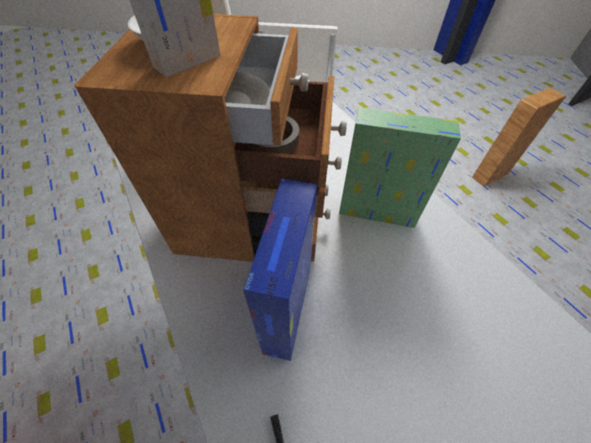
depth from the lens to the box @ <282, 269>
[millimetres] 394
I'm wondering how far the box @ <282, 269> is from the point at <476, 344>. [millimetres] 470
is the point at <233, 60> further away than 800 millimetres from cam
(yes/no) No.
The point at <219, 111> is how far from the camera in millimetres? 414
